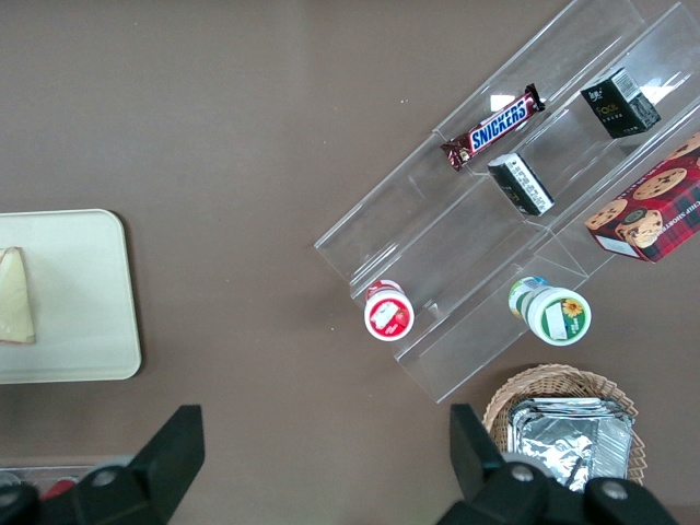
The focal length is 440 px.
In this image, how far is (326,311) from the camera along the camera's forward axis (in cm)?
64.1

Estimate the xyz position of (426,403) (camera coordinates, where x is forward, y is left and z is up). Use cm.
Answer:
(66.4, -10.6, -22.0)

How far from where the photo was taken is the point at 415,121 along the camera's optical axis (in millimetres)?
595

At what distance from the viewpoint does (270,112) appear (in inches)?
23.45

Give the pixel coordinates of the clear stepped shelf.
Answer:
(459, 230)

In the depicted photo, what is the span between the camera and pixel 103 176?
2.020 ft

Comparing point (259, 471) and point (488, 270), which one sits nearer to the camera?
point (488, 270)

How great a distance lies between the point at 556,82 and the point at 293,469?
0.677m

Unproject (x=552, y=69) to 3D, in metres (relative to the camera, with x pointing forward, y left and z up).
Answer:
(0.572, -0.257, 0.249)

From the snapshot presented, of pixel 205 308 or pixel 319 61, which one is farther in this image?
pixel 205 308

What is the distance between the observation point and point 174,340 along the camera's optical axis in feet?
2.145

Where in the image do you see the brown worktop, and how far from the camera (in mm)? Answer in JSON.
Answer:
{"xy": [220, 131], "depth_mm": 601}

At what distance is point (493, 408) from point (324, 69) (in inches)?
21.07

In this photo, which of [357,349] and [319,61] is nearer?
[319,61]

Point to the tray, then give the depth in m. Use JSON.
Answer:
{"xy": [89, 317], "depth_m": 0.649}

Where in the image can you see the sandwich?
(16, 296)

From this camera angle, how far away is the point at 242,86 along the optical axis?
591 millimetres

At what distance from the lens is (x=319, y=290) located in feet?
2.091

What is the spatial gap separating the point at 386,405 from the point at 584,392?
288mm

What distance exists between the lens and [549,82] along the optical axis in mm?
573

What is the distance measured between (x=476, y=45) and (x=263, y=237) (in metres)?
0.391
